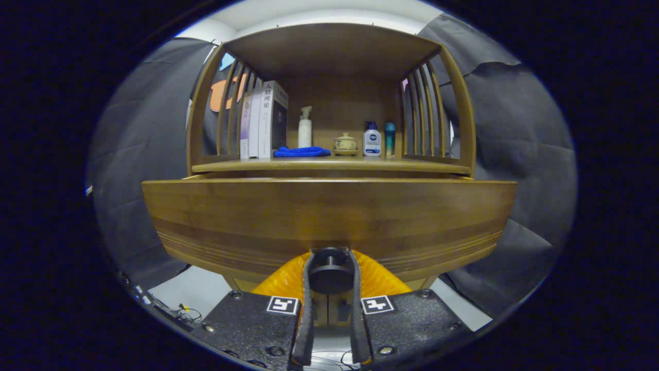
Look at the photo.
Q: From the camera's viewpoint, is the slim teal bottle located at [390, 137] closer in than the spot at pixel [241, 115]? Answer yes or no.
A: no
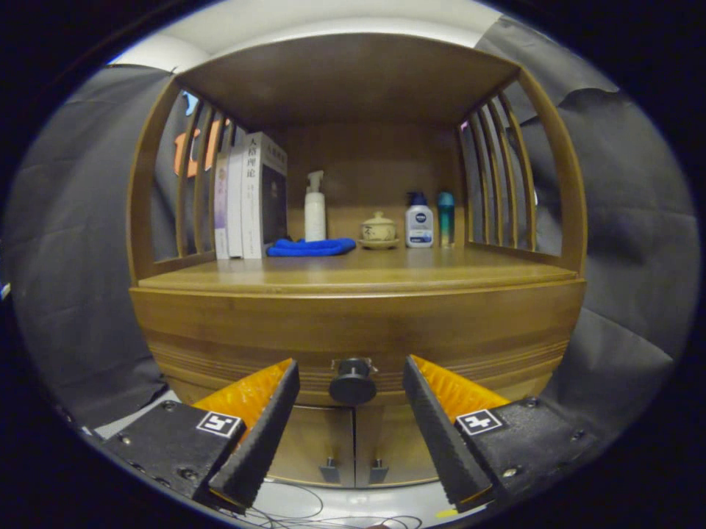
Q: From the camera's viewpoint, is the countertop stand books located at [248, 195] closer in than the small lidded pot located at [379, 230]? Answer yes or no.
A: yes
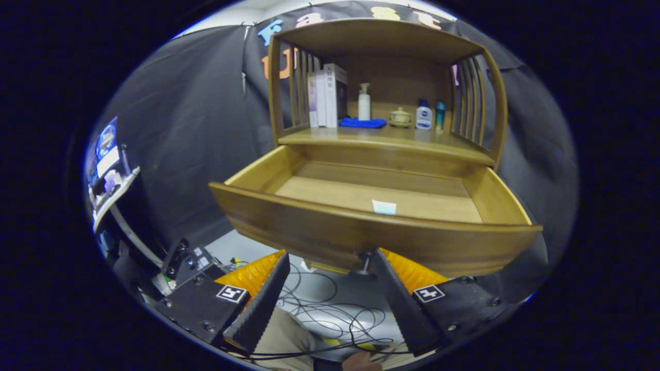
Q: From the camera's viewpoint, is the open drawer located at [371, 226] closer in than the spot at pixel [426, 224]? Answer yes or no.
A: no
